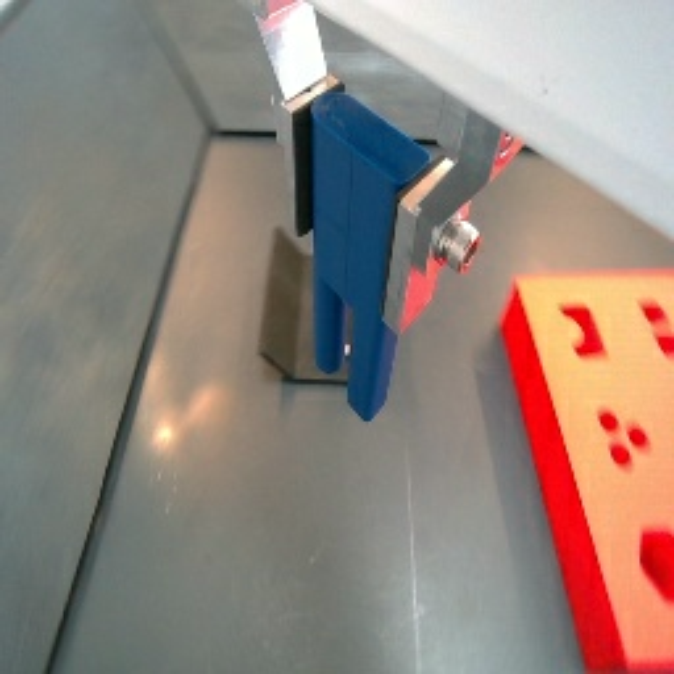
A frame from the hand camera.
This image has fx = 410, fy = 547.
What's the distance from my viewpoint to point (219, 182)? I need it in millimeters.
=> 518 millimeters
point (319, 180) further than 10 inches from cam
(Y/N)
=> N
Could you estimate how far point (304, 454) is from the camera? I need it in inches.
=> 13.8 inches
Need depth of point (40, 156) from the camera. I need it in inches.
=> 14.7 inches
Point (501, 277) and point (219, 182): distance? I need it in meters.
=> 0.346 meters
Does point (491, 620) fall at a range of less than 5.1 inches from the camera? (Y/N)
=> N
